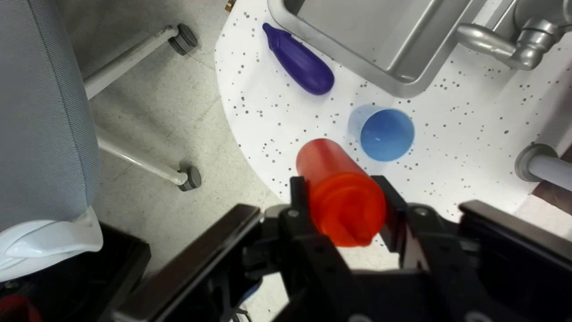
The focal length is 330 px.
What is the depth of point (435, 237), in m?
0.10
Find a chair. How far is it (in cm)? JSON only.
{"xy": [48, 103], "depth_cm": 43.7}
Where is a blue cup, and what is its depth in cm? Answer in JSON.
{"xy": [388, 135], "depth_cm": 28.1}
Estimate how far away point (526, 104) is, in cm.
34.3
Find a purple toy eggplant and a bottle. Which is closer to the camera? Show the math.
Purple toy eggplant: pixel (301, 63), depth ~ 30.4 cm
Bottle: pixel (326, 158), depth ~ 16.8 cm
Depths: 16.8 < 30.4
Answer: bottle
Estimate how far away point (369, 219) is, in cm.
14.3
